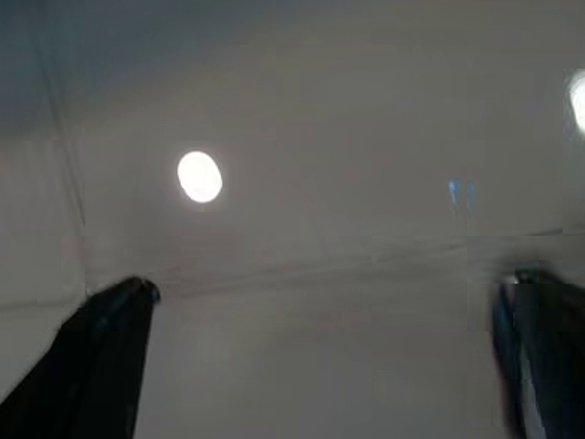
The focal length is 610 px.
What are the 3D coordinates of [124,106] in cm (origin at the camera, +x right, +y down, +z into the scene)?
(-22.1, -14.9, 79.5)

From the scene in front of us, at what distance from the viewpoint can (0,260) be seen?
82.2 centimetres

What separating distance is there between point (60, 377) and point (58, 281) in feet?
2.560

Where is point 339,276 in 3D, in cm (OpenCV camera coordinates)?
(5.5, 6.8, 72.1)

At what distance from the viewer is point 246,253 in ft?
2.443

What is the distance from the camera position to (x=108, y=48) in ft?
2.642

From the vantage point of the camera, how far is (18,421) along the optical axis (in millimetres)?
72

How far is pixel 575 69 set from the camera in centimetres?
68.5

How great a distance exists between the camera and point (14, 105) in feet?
2.653

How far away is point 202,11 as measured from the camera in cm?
81.2

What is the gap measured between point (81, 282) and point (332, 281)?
0.332m

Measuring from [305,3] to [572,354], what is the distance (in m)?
0.787

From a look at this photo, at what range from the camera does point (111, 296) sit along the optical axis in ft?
0.314

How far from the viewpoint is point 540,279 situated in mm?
105

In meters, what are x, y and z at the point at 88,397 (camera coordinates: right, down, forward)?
(-0.026, 0.023, 0.077)

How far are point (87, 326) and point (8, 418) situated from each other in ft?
0.055
